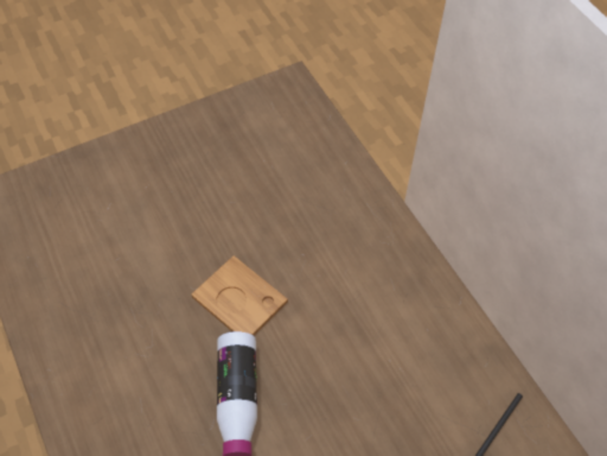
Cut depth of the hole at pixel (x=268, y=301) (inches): 0.2 inches
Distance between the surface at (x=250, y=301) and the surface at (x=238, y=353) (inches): 3.4 inches
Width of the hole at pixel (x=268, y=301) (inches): 0.6 inches
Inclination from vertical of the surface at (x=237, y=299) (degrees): 89 deg
